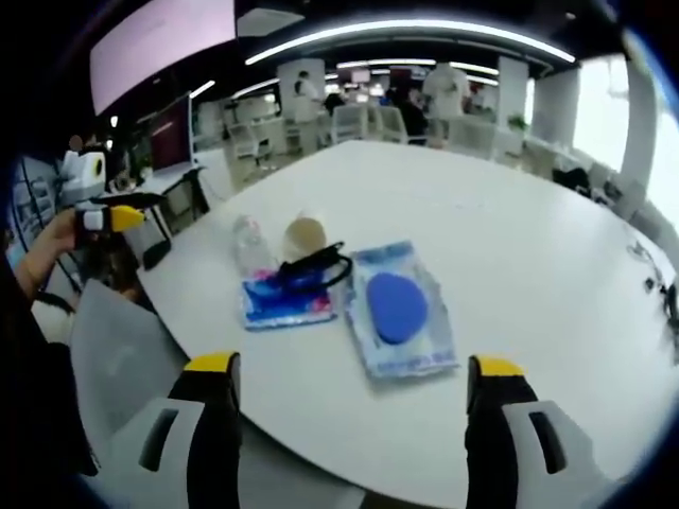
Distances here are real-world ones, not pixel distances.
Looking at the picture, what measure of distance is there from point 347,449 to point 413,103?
270.0 centimetres

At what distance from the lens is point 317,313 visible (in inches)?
11.54

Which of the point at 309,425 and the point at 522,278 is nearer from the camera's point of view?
the point at 309,425

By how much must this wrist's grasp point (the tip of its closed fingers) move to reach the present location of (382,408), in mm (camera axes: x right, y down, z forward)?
(23, 102, 68)

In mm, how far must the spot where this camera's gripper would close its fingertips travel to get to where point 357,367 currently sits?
128

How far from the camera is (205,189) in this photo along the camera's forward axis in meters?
1.622

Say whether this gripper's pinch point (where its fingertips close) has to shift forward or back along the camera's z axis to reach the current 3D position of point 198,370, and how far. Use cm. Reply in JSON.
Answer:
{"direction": "back", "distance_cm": 5.3}

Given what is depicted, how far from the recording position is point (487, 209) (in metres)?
0.490

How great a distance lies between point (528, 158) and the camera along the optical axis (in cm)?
266.2

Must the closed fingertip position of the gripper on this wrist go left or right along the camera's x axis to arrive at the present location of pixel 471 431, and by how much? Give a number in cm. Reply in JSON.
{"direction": "right", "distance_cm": 3.5}

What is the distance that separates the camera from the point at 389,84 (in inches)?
99.25

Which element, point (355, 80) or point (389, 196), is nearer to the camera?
point (389, 196)

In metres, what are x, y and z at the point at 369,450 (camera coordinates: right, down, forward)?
(0.020, 0.189, 0.161)

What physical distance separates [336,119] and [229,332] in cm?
291.8

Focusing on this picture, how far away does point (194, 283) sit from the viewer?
13.86 inches

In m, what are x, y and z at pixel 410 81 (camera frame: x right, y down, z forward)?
(0.856, -2.508, 2.375)

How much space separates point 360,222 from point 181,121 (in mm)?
622

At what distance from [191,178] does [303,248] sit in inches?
18.95

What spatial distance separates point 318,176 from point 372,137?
2.723 meters

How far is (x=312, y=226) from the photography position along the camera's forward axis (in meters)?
0.358

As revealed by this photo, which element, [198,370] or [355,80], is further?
[355,80]

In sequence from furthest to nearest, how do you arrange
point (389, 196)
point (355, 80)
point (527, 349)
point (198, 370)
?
1. point (355, 80)
2. point (389, 196)
3. point (527, 349)
4. point (198, 370)

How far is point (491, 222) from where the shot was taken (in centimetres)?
44.7

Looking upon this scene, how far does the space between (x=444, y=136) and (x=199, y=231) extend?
261.3 cm

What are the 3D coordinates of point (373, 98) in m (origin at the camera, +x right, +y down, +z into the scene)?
(0.398, -2.613, 2.988)

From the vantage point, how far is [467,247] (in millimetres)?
384

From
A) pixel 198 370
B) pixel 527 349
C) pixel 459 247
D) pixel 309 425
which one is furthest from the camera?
pixel 459 247
